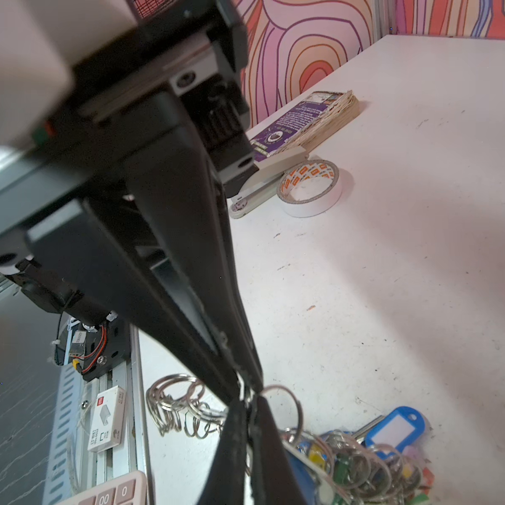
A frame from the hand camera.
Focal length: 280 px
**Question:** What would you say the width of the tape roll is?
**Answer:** 8.6 cm

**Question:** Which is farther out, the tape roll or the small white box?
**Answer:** the tape roll

